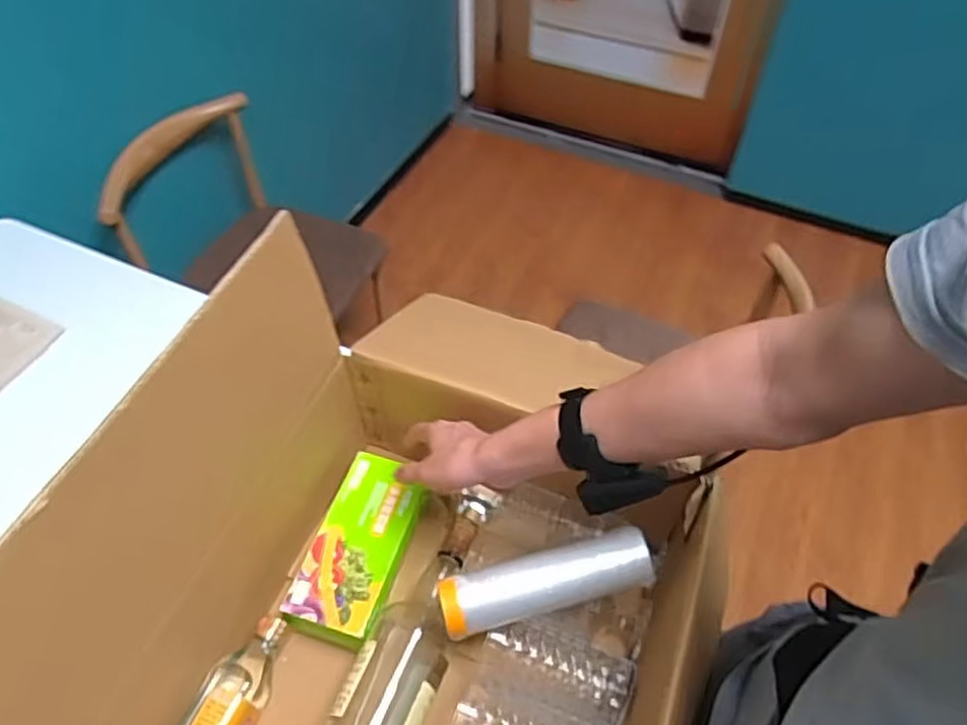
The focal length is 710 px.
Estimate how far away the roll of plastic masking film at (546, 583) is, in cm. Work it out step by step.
Endpoints: (440, 612), (650, 551)
Physical span ~ 20.4 cm
Span in pixels = sqrt((650 - 440)**2 + (612 - 551)**2) = 219 px
Distance = focal length * physical span / span in pixels = 710 * 20.4 / 219 = 66.1 cm
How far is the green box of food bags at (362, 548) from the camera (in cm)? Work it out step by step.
Endpoints: (398, 461), (317, 636)
Physical span ~ 20.8 cm
Span in pixels = sqrt((398 - 317)**2 + (636 - 461)**2) = 193 px
Distance = focal length * physical span / span in pixels = 710 * 20.8 / 193 = 76.5 cm
